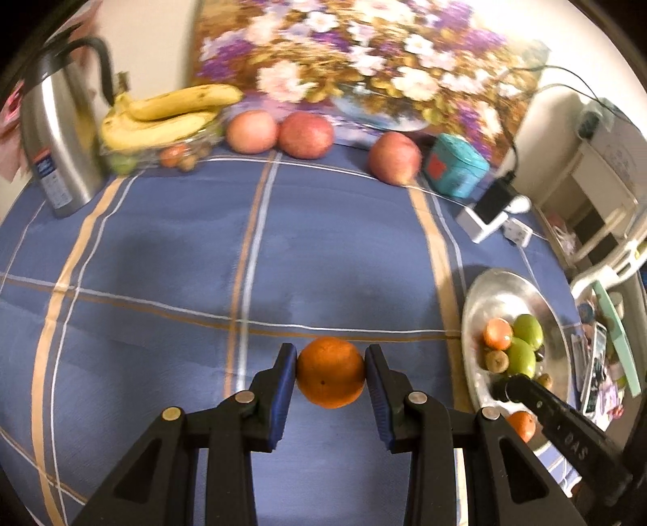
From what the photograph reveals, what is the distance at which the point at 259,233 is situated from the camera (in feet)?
0.786

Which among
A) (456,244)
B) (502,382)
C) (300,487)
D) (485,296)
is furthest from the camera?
(456,244)

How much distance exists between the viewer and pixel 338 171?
0.318 metres

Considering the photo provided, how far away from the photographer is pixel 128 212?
217 mm

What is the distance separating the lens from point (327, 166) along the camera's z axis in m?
0.318

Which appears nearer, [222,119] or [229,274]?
[229,274]

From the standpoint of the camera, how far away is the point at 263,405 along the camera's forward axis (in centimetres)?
7.2

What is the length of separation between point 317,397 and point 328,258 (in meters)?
0.152

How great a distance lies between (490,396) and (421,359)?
101 mm

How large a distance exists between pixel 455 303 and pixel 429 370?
87 millimetres

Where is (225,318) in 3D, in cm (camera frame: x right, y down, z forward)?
(-8.4, 2.8, 19.1)

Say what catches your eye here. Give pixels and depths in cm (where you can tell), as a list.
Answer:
- steel kettle [60, 138]
- teal tin [456, 166]: 30.7 cm
- white power strip [477, 228]: 30.6 cm
- flower painting [364, 64]

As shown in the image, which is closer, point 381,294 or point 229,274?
point 229,274

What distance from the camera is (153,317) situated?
0.174 meters

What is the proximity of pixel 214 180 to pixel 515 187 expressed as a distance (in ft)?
2.297

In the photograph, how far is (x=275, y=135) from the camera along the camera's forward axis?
295 mm

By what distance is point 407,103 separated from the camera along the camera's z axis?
305 mm

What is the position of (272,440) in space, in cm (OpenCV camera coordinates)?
(-1.7, 4.7, 6.3)
